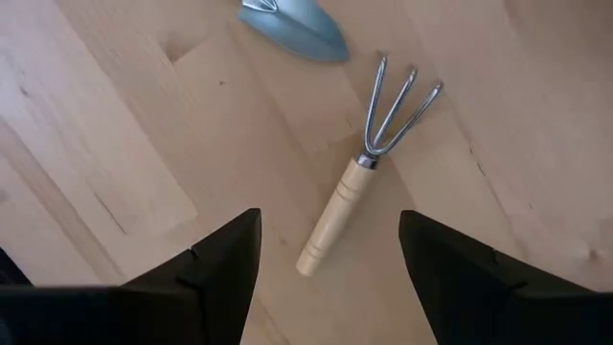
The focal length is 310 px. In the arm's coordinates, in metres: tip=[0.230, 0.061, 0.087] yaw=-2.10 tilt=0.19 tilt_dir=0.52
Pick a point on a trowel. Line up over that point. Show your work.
Trowel: at (292, 22)
Where the gripper would land: (345, 164)
Offset right in the picture ≈ -0.034 m
Offset up in the picture ≈ 0.082 m
Picture right, in the arm's axes = (cos(yaw), sin(yaw)) = (cos(-2.10), sin(-2.10)) = (-0.505, -0.863)
Picture up, in the arm's axes = (-sin(yaw), cos(yaw)) = (0.863, -0.505)
Move = offset right × picture right + offset up × picture up = -0.034 × (-0.505, -0.863) + 0.082 × (0.863, -0.505) = (0.088, -0.012) m
New position = tip + move = (0.230, 0.061) + (0.088, -0.012) = (0.318, 0.049) m
Length of the move = √(0.088² + (-0.012)²) = 0.089 m
Lined up before the move (within 0.02 m)? 0.089 ≥ 0.02, so no
